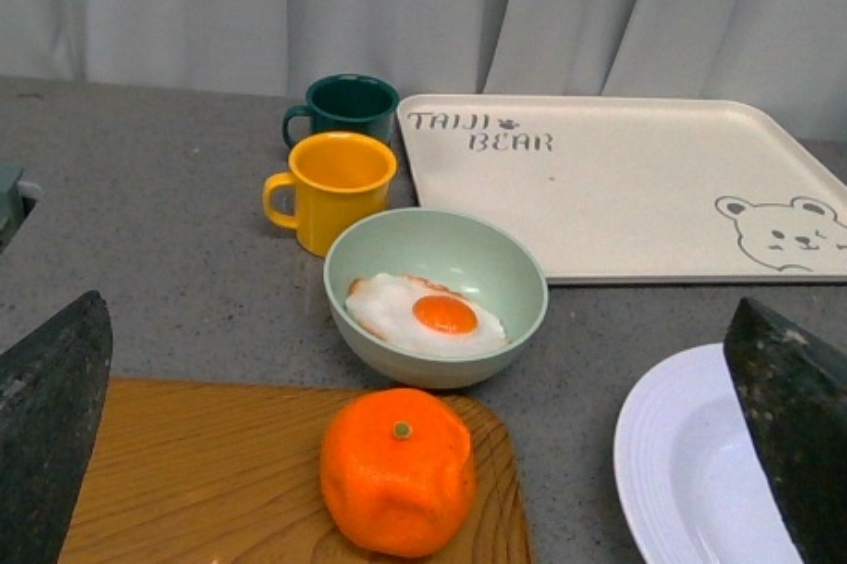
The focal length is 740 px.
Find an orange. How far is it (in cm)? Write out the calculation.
Position in the image: (396, 450)
Opposite edges: (398, 389), (398, 555)
Span in the image = 555 - 389 = 166 px
Actual span ≈ 7.4 cm
Depth = focal length × actual span / span in the image = 740 × 7.4 / 166 = 33.0 cm
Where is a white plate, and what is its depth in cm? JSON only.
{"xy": [692, 489], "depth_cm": 38.7}
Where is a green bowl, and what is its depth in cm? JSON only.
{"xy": [450, 248], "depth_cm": 51.0}
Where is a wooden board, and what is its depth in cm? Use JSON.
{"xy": [200, 514], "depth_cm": 36.3}
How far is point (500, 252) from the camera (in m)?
0.491
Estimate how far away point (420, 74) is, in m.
0.747
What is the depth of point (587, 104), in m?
0.758
